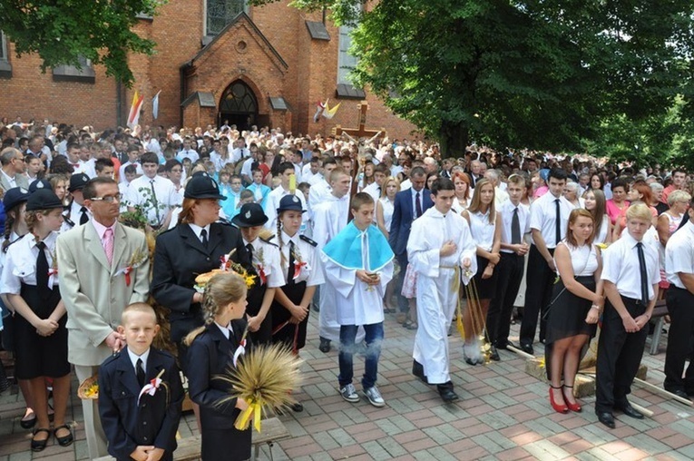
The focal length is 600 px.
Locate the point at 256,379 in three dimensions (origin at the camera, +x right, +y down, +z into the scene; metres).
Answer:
(-0.56, 0.92, 3.66)

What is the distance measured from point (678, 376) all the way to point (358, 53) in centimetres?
1441

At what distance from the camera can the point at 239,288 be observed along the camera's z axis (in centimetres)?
384

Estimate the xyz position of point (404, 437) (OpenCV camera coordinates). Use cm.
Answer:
(51, 186, 535)

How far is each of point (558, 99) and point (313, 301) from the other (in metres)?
8.65

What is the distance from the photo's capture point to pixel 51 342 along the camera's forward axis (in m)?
4.95

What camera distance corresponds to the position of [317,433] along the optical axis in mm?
5367

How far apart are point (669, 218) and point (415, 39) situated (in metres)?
9.54

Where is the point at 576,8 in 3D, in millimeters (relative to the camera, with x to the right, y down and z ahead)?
(5526, -5341, 14344)

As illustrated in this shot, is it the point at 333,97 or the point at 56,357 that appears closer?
the point at 56,357

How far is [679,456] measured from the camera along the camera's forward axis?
523 cm

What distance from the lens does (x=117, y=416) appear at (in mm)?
3650

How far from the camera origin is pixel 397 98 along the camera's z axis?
17641 mm

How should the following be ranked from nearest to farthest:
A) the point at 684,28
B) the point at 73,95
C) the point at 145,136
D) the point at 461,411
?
the point at 461,411 < the point at 684,28 < the point at 145,136 < the point at 73,95

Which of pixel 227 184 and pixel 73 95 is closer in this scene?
pixel 227 184

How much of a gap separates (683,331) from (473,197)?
2740 millimetres

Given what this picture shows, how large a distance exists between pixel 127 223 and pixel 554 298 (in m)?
4.48

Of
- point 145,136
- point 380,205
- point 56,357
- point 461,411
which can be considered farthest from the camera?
point 145,136

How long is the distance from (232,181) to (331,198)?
217cm

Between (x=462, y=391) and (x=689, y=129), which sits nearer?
(x=462, y=391)

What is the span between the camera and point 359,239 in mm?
5941

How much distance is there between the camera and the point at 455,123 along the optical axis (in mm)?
14680

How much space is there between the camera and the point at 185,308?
14.2 feet
